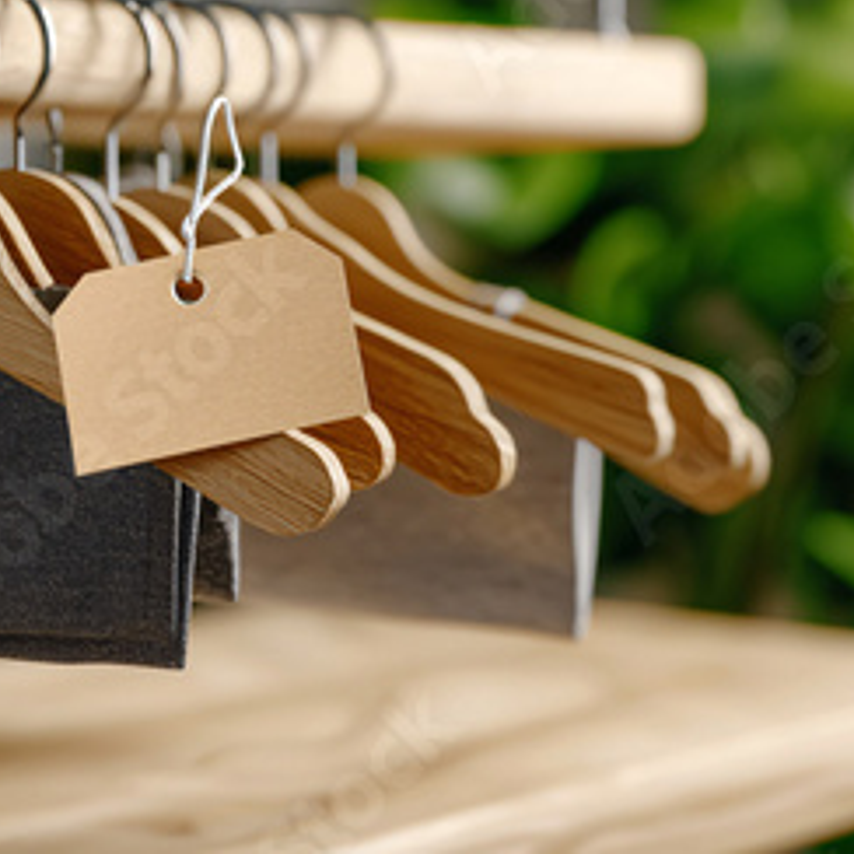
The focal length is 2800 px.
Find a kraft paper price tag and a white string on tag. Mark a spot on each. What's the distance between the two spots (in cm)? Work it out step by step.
Kraft paper price tag: at (208, 351), depth: about 117.6 cm
White string on tag: at (208, 194), depth: about 126.9 cm
Offset in the image plane: about 7.2 cm
Depth offset = 126.9 - 117.6 = 9.3 cm
Total distance = sqrt(offset in the image plane^2 + depth offset^2) = sqrt(7.2^2 + 9.3^2) = 11.8 cm
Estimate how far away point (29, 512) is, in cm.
124.4
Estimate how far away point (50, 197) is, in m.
1.272
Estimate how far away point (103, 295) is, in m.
1.171
